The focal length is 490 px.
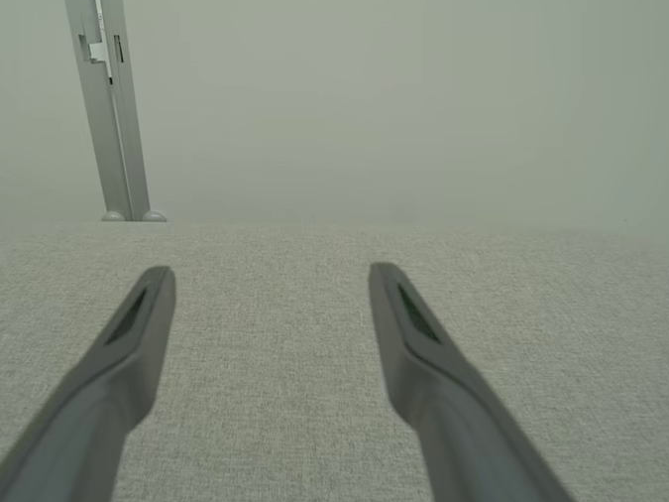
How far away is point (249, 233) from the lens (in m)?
0.431

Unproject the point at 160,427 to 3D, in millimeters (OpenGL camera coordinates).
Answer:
(-87, -88, -236)

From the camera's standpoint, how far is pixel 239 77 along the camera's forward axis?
0.655 meters

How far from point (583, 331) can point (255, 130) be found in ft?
1.626

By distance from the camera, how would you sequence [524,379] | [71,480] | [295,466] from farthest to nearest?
[524,379], [295,466], [71,480]

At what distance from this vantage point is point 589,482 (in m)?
0.242

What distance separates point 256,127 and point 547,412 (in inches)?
21.13

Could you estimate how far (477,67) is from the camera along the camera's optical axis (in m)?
0.673

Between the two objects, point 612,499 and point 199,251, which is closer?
point 612,499

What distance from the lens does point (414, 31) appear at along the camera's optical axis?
25.34 inches

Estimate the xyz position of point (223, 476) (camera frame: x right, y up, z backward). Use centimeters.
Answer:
(-5.0, -10.2, -21.9)

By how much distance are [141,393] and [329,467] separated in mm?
170

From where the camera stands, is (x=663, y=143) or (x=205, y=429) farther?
(x=663, y=143)

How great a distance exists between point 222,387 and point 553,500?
21.9 cm

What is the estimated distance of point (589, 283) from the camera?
1.301 ft

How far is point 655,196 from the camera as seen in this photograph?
78.1 cm

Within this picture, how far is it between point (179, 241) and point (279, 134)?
1.088 feet

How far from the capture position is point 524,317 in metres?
0.347

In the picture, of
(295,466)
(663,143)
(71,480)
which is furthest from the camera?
(663,143)

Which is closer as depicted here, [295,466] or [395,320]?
[395,320]

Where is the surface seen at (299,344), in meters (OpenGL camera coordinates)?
(-0.021, -0.057, -0.298)

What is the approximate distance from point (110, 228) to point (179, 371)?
219mm

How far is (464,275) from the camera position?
0.389 metres
